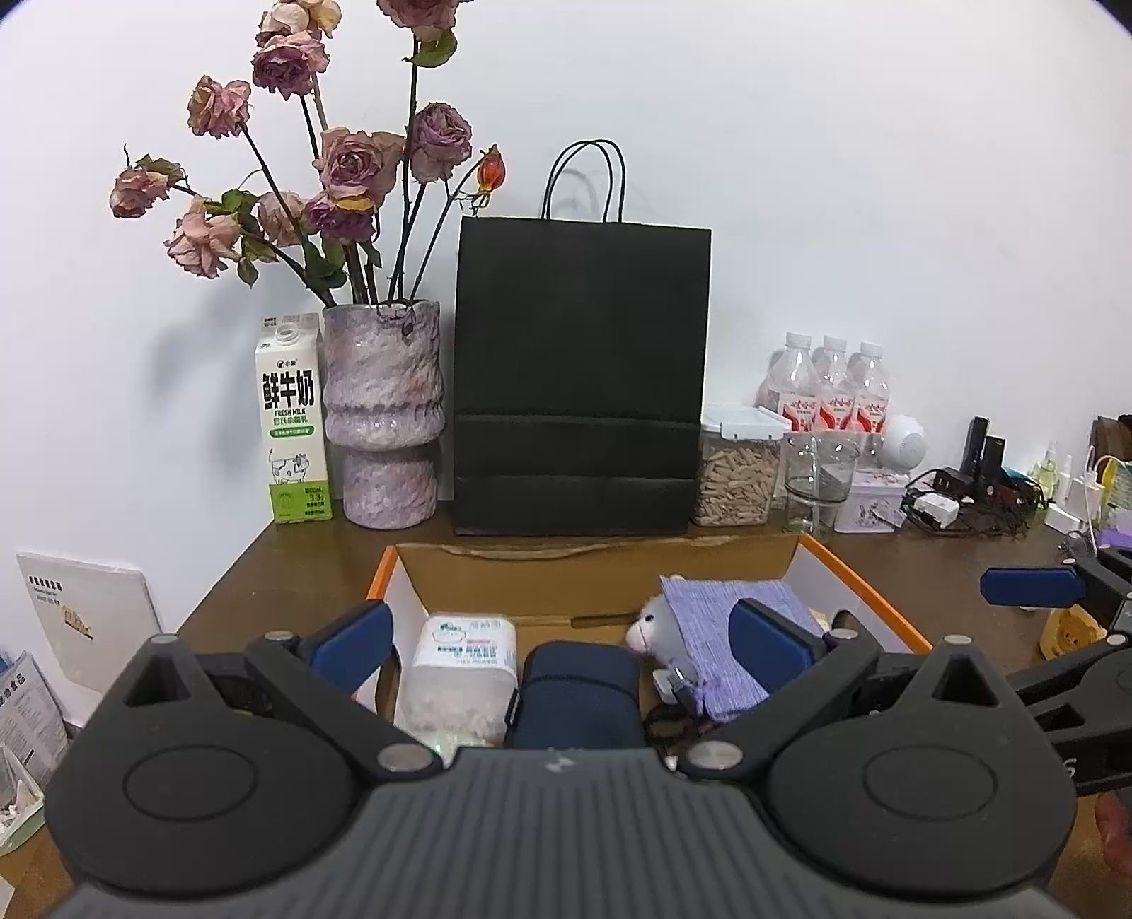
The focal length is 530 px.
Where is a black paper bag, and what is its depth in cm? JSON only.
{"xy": [581, 382], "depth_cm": 52.1}
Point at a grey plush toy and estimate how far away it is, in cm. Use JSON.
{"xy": [654, 625], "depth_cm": 34.3}
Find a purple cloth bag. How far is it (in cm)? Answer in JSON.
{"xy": [715, 636], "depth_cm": 28.6}
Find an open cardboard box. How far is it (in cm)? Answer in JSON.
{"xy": [594, 573], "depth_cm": 39.4}
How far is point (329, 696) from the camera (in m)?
0.07
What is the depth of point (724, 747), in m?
0.06
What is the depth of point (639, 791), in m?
0.05
